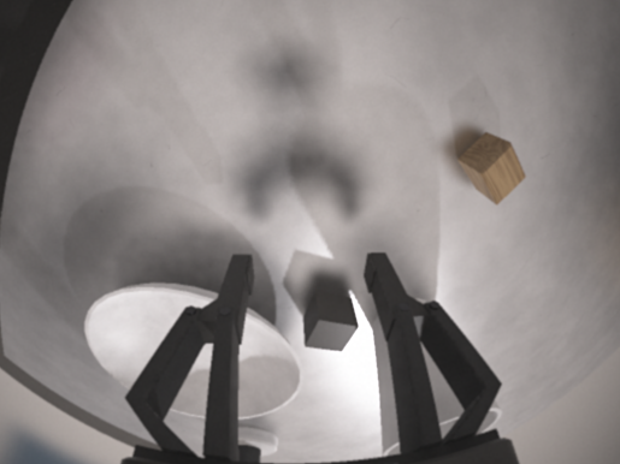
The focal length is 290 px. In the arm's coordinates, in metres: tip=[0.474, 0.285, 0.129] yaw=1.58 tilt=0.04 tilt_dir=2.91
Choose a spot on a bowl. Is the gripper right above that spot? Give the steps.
Bowl: at (151, 317)
Where the gripper would land: (306, 233)
Offset right in the picture ≈ -0.130 m
Offset up in the picture ≈ -0.079 m
Picture right, in the arm's axes = (cos(yaw), sin(yaw)) = (cos(1.58), sin(1.58)) = (-0.009, 1.000)
Picture up, in the arm's axes = (-sin(yaw), cos(yaw)) = (-1.000, -0.009)
Move = offset right × picture right + offset up × picture up = -0.130 × (-0.009, 1.000) + (-0.079) × (-1.000, -0.009) = (0.080, -0.129) m
New position = tip + move = (0.474, 0.285) + (0.080, -0.129) = (0.554, 0.156) m
Length of the move = √(0.080² + (-0.129)²) = 0.152 m
Lined up (within 0.02 m)? 0.152 ≥ 0.02, so no
